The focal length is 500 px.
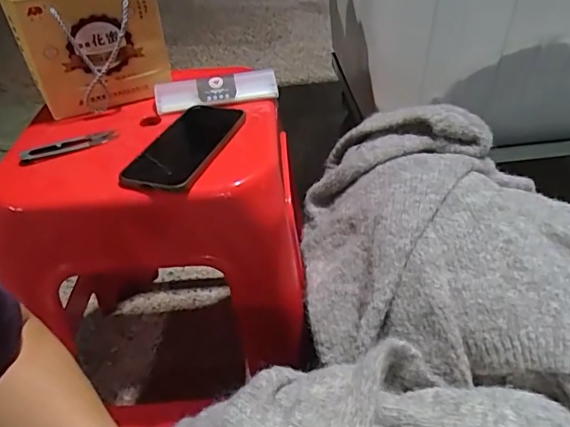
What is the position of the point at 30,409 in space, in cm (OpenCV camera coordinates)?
(-16.3, 12.5, 34.9)

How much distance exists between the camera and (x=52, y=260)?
0.537 metres

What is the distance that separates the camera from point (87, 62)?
575 mm

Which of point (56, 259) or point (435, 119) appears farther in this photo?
point (435, 119)

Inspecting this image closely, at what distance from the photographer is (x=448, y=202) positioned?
56.5 centimetres

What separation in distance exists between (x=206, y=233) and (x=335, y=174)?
8.82 inches

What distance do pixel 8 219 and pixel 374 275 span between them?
0.372 meters

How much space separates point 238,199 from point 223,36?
1.526 meters

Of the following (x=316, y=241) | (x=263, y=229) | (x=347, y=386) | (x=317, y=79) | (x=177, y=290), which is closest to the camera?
(x=347, y=386)

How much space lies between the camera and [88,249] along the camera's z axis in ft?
1.744

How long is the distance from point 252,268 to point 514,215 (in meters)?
0.293

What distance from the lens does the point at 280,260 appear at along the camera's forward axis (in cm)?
54.9

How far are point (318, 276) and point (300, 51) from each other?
128.2 centimetres

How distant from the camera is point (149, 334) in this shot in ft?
3.151

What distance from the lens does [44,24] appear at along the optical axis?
537 millimetres

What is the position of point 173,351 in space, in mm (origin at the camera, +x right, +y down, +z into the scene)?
(-198, 243, 939)

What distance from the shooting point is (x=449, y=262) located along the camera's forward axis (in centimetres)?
51.8

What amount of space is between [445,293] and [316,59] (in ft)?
4.510

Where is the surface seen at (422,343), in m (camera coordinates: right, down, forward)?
(0.133, 0.124, 0.491)

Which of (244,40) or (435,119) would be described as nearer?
(435,119)

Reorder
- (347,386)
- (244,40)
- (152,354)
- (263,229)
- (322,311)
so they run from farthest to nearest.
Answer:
(244,40), (152,354), (322,311), (263,229), (347,386)

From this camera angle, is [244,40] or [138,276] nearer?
[138,276]

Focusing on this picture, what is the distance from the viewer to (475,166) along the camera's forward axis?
62.4 cm
